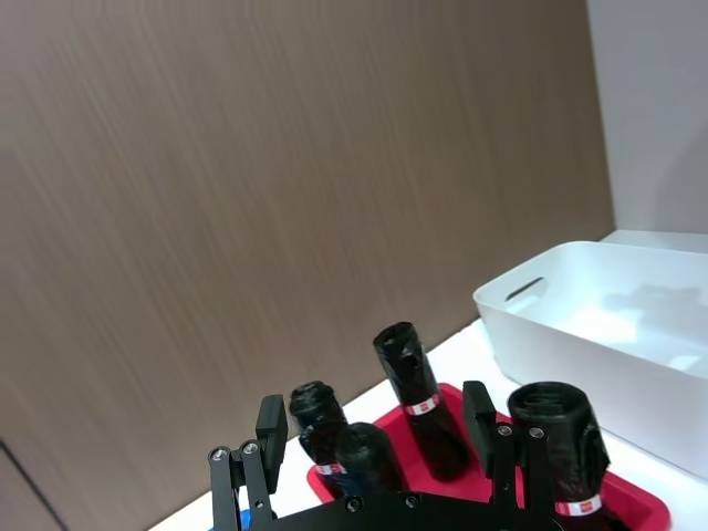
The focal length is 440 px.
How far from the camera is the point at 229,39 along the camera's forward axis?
48.6 centimetres

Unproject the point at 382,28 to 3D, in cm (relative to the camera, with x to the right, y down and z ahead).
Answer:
(3.4, -30.7, 57.3)

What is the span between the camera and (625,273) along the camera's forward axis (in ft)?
1.830

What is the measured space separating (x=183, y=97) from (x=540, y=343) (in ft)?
1.526

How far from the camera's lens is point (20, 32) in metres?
0.400

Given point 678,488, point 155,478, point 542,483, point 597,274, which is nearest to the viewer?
point 542,483

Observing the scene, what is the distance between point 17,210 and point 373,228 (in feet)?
1.307

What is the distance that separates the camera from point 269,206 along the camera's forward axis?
532mm

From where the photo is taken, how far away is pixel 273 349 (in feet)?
1.828

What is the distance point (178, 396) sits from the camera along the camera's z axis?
0.506 m

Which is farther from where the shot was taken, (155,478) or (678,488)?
(155,478)

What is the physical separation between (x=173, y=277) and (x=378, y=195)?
0.285m

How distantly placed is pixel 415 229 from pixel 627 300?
0.296 meters

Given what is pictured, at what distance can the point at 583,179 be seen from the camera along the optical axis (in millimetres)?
802

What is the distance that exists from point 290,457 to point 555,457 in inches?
14.87

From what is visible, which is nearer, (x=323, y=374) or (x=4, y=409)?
(x=4, y=409)

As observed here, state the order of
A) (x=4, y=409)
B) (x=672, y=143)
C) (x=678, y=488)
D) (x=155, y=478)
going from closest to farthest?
1. (x=678, y=488)
2. (x=4, y=409)
3. (x=155, y=478)
4. (x=672, y=143)

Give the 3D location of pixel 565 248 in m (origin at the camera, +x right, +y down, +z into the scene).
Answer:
(0.294, -0.017, 0.610)

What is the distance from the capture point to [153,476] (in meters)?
0.502

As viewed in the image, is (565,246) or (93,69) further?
(565,246)

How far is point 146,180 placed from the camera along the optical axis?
46.4 centimetres

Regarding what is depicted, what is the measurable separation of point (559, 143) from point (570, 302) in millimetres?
303

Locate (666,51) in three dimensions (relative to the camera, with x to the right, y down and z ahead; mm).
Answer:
(481, -325, 670)
